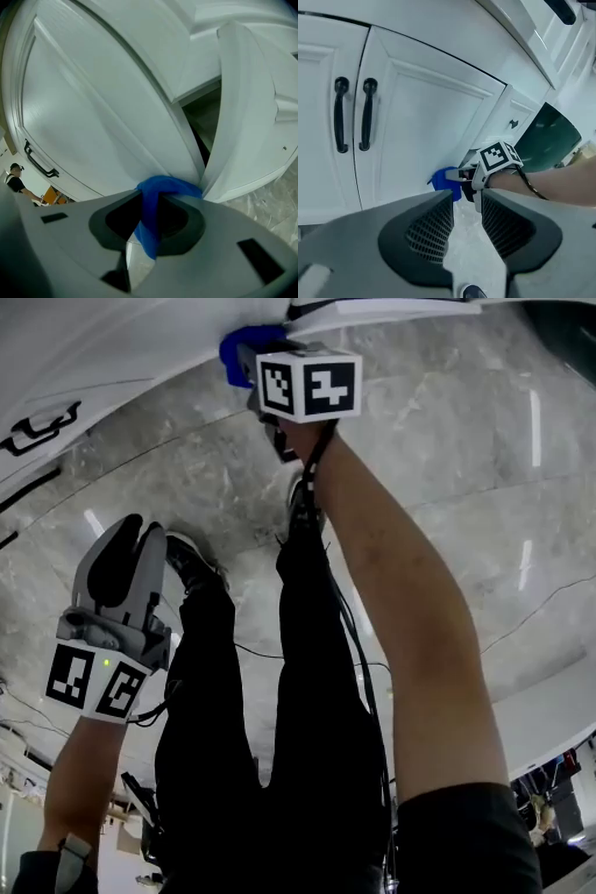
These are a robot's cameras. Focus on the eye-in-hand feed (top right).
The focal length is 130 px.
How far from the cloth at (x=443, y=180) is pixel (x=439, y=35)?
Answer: 34.0 cm
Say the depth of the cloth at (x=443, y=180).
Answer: 37.4 cm
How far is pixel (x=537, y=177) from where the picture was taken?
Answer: 21.8 cm
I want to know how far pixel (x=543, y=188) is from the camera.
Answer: 20.1 cm
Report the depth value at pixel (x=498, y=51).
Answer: 19.4 cm
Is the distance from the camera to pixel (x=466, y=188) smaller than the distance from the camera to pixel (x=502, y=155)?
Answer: no
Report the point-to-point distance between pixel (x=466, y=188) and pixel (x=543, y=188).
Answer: 18.6 cm
